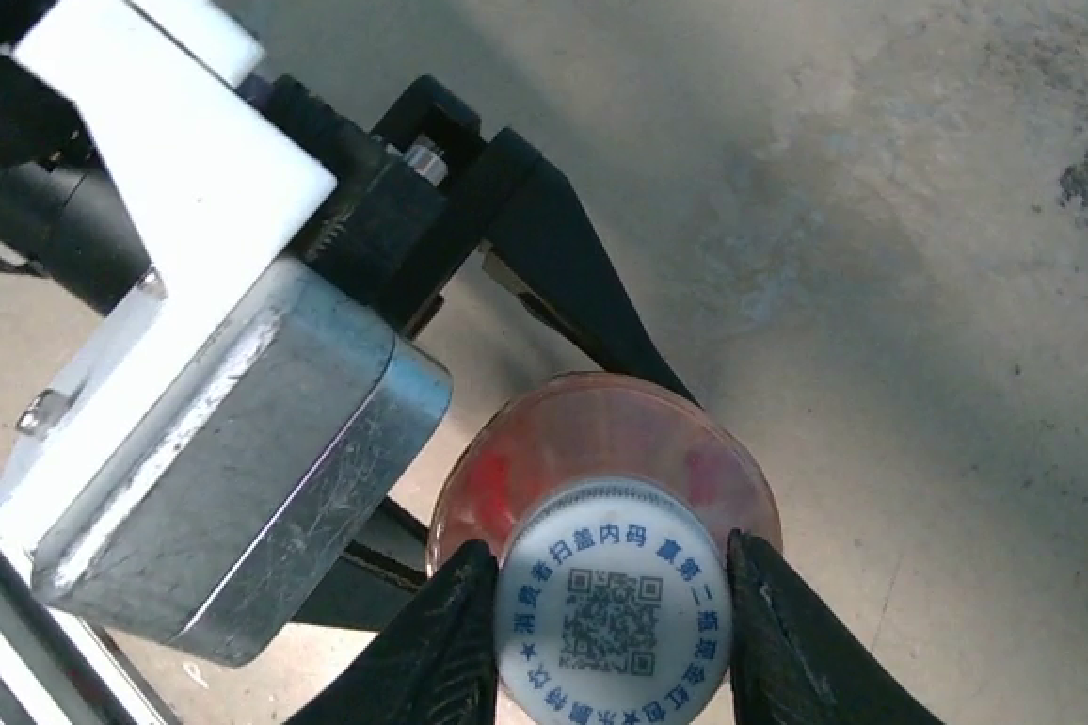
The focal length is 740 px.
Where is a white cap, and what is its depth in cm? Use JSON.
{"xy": [612, 611], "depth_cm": 8.9}
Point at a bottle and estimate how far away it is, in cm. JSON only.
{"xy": [605, 488], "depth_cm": 9.1}
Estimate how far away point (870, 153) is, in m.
0.290
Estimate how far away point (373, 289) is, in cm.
9.0
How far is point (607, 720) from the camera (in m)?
0.088
